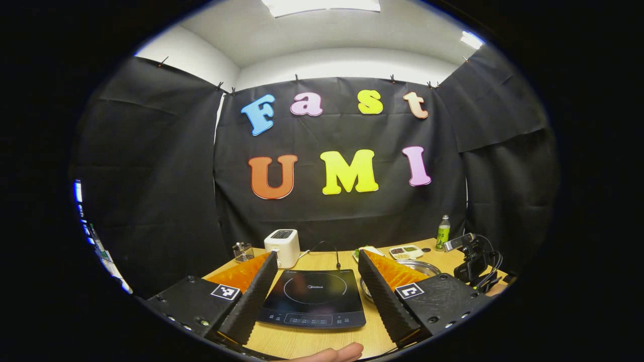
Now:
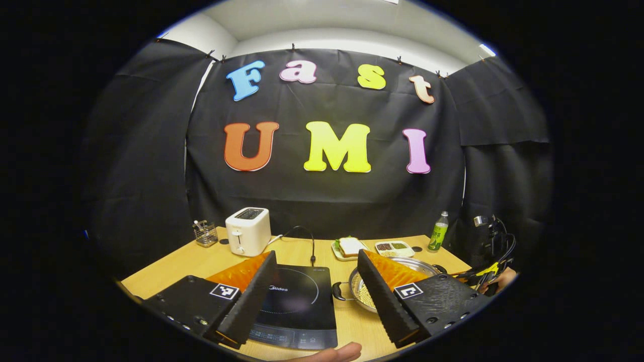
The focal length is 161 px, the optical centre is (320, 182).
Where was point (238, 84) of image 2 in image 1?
[254, 119]
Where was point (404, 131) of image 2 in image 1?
[403, 150]
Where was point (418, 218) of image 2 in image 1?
[426, 224]
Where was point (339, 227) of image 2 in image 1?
[357, 238]
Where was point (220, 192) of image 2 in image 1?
[250, 218]
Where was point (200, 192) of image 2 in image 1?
[231, 218]
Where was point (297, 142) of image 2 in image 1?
[314, 171]
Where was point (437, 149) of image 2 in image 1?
[436, 160]
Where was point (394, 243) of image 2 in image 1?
[406, 247]
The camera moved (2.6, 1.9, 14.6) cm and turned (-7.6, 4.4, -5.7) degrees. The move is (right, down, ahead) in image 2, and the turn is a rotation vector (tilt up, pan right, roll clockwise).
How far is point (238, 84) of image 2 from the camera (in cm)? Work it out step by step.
In image 1: (254, 119)
Lens distortion: too large to triangulate
Depth: about 72.6 cm
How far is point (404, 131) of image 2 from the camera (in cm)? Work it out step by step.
In image 1: (403, 150)
Lens distortion: too large to triangulate
Depth: about 78.9 cm
